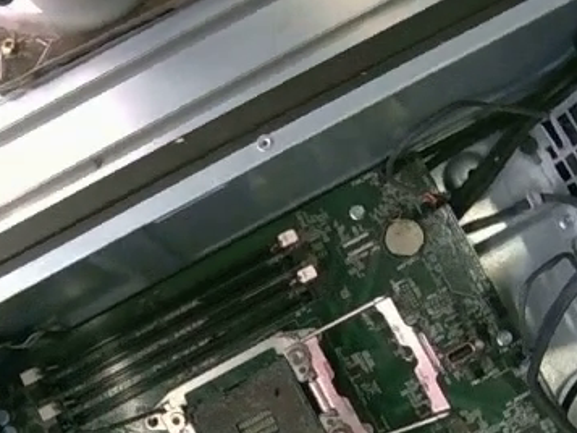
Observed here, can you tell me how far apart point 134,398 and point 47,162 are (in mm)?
148

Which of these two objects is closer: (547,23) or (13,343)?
(547,23)

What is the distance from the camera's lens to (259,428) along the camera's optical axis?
319mm

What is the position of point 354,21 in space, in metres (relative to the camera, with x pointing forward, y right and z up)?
(0.388, 0.038, 0.112)

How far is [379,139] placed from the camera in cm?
29.4

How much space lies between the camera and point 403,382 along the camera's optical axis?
1.071 feet

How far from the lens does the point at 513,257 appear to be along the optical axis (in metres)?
0.352

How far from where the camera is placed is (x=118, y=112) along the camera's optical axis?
0.380m

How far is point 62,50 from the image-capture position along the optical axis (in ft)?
1.231

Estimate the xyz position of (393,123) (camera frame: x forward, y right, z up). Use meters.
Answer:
(0.278, 0.044, 0.039)

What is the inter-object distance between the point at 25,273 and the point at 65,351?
0.155 meters

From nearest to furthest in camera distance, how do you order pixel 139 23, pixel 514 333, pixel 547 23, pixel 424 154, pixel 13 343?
pixel 547 23
pixel 13 343
pixel 514 333
pixel 424 154
pixel 139 23

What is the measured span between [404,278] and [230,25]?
0.180 meters

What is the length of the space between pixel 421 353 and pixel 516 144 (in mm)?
137

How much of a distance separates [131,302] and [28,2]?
17.0cm

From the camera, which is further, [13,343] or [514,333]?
[514,333]

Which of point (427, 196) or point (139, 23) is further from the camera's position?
point (139, 23)

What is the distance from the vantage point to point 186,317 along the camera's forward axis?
0.331m

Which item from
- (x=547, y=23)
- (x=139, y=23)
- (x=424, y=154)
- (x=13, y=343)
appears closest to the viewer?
(x=547, y=23)

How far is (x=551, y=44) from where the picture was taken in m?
0.296

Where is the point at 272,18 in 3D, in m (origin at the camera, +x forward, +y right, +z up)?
(0.389, -0.010, 0.115)

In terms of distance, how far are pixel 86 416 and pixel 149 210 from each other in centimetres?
17.8

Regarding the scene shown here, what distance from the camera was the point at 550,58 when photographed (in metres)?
0.330
